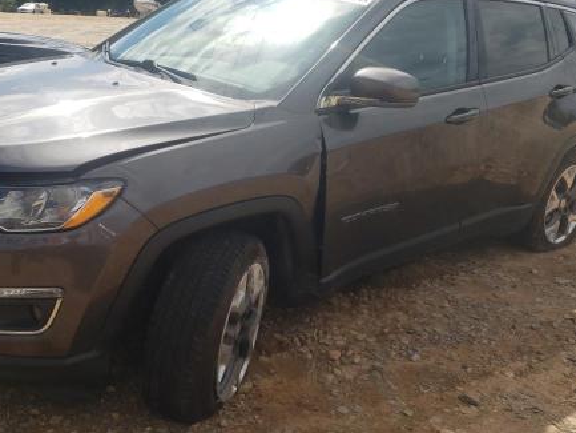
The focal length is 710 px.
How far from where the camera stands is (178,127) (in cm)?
254

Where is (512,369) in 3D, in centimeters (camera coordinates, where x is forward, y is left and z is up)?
(347, -108, -74)

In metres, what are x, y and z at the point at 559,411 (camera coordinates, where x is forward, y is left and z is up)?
(3.17, -1.18, -0.85)

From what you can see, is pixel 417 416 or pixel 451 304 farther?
pixel 451 304

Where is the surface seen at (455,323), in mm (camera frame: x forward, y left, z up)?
(3856, -898, -571)

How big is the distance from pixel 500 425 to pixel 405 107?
1.40 m

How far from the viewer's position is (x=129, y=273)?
2.35 meters

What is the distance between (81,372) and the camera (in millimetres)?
2394

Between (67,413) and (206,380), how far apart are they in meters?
0.60

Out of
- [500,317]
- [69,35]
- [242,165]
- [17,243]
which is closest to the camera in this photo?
[17,243]

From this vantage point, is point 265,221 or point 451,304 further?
point 451,304

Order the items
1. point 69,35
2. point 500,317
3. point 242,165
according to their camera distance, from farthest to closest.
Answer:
1. point 69,35
2. point 500,317
3. point 242,165

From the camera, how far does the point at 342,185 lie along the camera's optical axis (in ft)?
10.0

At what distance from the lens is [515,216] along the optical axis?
4378 millimetres

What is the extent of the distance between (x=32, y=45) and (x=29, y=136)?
5.03 m

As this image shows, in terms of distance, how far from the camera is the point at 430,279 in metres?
4.34

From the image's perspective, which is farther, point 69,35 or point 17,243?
point 69,35

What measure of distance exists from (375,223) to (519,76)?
4.89ft

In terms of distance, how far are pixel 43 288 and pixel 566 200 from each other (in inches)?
150

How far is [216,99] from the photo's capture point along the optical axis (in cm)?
287

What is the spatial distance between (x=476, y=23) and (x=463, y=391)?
195cm

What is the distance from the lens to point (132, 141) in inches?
94.2

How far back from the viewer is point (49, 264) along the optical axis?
2.22 metres
